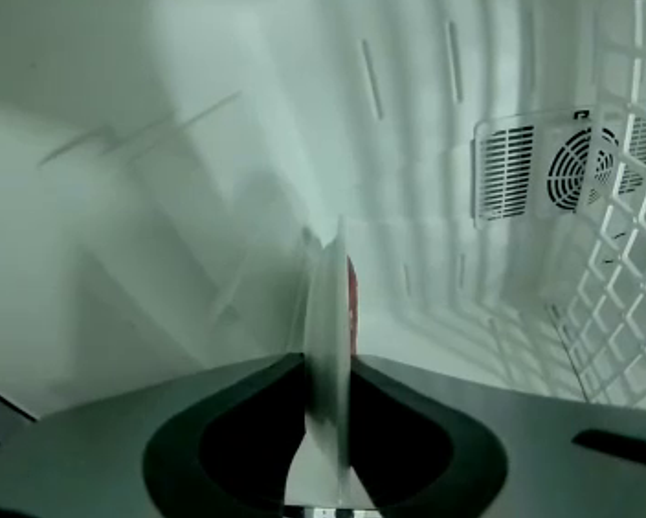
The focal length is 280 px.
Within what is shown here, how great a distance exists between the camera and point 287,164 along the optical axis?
0.20 m

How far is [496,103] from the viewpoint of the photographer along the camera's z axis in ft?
0.53

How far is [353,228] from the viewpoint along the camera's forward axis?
252 mm

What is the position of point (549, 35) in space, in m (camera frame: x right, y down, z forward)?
(0.156, -0.143, 0.119)

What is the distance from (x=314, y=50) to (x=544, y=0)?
15.9cm

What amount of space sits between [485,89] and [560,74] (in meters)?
0.06

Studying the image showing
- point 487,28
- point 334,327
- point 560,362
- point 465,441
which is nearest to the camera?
point 465,441

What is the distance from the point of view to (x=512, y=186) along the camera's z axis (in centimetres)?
20.7

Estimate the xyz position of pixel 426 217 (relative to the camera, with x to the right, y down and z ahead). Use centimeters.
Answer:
(9.3, -3.5, 23.8)

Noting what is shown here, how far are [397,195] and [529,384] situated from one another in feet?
0.77

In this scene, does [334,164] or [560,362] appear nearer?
[334,164]

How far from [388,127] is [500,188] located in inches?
4.52

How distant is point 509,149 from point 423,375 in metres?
0.19

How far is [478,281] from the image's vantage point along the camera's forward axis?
292 mm

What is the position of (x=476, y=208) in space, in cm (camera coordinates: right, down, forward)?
(13.7, -4.2, 22.6)

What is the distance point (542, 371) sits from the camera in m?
0.24

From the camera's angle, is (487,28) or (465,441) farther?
(487,28)

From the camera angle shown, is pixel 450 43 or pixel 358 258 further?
pixel 358 258

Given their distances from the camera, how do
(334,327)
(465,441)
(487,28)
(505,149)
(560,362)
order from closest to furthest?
(465,441) → (334,327) → (487,28) → (505,149) → (560,362)

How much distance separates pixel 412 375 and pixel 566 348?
283 mm

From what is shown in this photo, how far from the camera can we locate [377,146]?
193mm

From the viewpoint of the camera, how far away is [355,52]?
0.475ft

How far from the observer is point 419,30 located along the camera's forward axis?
132mm
